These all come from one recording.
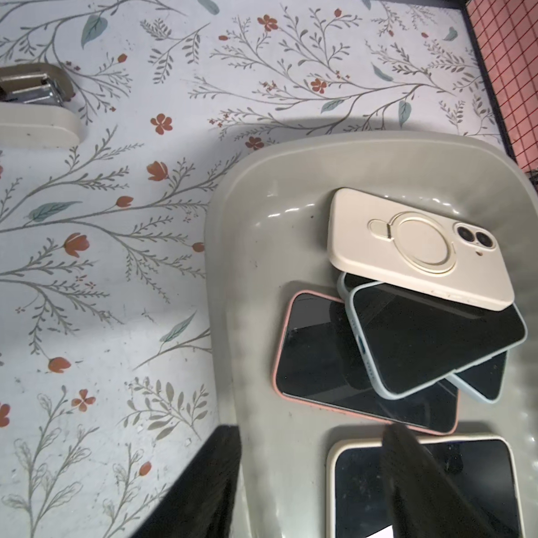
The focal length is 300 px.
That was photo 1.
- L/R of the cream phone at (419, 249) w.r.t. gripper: right
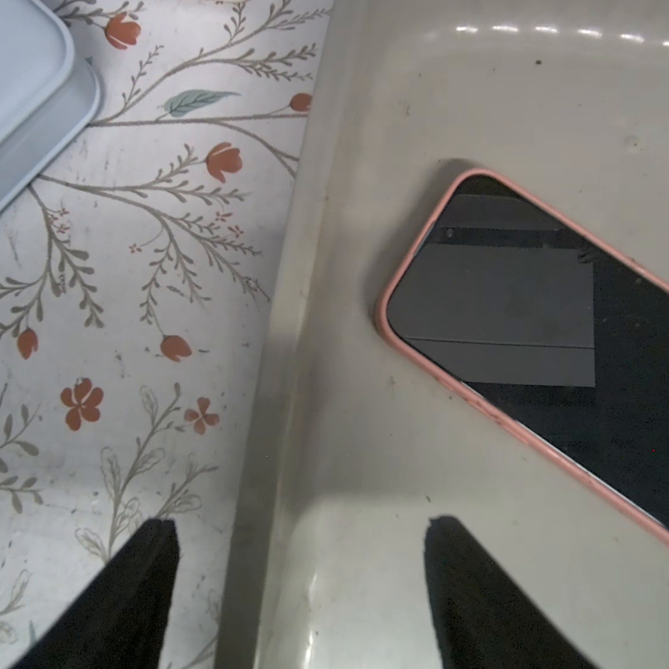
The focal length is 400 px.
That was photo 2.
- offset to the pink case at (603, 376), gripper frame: 0.104 m right / 0.009 m up / 0.049 m forward
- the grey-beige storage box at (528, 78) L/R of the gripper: right
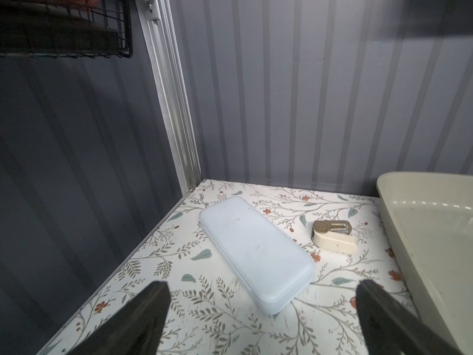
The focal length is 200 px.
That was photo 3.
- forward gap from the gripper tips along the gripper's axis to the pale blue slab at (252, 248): 0.147 m
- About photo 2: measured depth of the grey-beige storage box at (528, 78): 0.161 m
